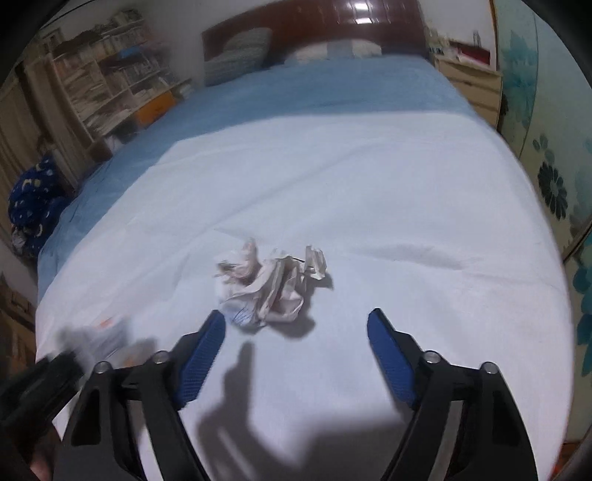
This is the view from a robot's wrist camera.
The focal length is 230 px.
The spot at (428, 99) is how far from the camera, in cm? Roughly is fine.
around 35 cm
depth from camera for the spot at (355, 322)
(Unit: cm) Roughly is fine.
around 13 cm
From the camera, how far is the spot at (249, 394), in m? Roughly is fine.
around 0.11 m
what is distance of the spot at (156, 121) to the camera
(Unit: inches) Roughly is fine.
around 44 in
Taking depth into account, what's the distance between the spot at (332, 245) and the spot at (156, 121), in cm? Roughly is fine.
around 161 cm
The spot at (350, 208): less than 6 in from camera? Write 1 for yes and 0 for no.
0
